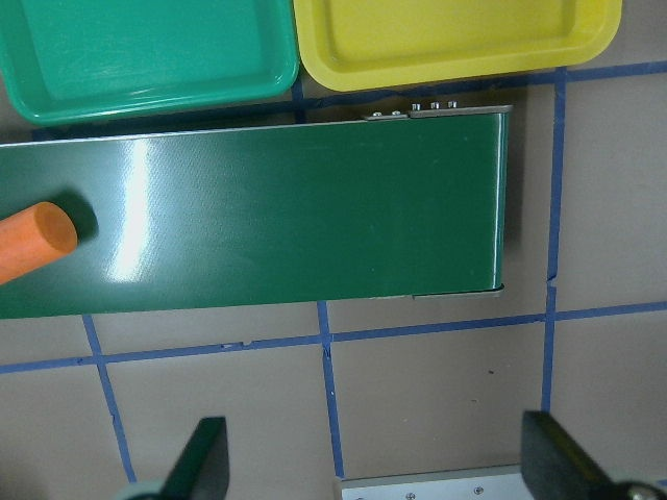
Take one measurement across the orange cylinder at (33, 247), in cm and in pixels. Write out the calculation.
Actual span ≈ 4.6 cm
Edge pixels: (18, 213), (42, 266)
Span in the image = √((42 − 18)² + (266 − 213)²) = 58 px
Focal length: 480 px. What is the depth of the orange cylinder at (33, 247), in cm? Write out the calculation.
Distance = focal length × actual span ÷ span in the image = 480 × 4.6 ÷ 58 = 38.1 cm
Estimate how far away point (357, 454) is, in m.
0.565
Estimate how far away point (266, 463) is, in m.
0.568
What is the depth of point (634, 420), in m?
0.554
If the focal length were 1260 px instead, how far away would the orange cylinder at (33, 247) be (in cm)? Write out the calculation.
Distance = focal length × actual span ÷ span in the image = 1260 × 4.6 ÷ 58 = 99.9 cm
